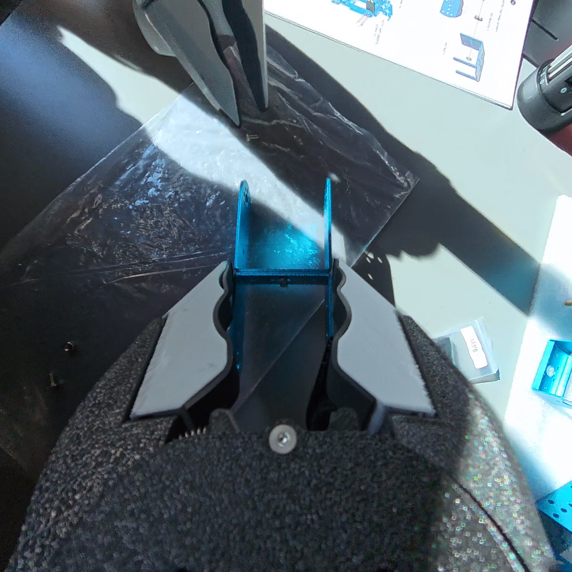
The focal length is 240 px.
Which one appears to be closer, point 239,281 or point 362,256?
point 239,281

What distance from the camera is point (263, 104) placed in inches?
6.64

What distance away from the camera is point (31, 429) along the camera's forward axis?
0.140 m

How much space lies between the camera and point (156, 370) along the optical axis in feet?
0.233

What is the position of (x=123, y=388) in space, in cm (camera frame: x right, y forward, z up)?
(-4.5, 6.6, -2.8)

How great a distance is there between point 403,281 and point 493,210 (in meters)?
0.103

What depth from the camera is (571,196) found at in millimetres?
210

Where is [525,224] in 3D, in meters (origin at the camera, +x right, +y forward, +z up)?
(0.202, 0.202, 0.052)

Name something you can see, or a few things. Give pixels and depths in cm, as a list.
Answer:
- bag (154, 201): 16.5 cm
- blue U-shaped metal bracket (239, 232): 14.5 cm
- mat (46, 124): 16.1 cm

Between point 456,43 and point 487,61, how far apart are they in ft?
0.105

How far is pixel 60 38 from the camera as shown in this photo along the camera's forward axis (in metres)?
0.168

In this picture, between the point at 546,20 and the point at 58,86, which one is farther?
the point at 546,20

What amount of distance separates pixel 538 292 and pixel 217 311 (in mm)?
252

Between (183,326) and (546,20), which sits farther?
(546,20)

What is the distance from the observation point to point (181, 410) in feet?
0.201

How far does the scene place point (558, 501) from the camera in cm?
16.4

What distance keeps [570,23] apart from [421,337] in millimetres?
383

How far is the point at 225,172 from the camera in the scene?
174 millimetres
